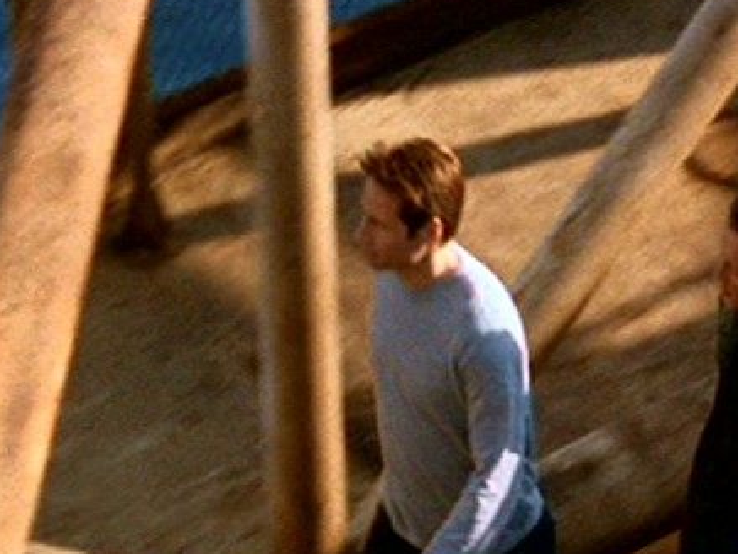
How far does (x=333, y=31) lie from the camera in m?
9.34

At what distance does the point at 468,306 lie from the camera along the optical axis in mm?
5979

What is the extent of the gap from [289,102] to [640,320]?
2693mm

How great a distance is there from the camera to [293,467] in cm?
668

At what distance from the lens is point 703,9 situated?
7.32 metres

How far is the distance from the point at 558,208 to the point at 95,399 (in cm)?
151

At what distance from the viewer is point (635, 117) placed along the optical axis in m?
7.34

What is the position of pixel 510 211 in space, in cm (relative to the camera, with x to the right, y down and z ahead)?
(41, -19, 903)

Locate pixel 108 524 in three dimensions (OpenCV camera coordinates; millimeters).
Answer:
(-655, 623, 7932)

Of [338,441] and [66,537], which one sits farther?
[66,537]

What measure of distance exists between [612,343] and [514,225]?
65cm

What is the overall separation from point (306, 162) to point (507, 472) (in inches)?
28.3

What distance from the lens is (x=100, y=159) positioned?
490 centimetres

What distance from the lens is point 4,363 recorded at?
4.81 meters

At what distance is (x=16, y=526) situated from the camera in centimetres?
479

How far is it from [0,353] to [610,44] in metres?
5.18

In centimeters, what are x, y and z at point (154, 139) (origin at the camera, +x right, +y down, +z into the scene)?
(-60, -39, 886)

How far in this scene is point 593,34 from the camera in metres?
9.82

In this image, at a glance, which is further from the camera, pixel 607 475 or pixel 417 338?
pixel 607 475

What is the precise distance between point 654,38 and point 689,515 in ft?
11.8
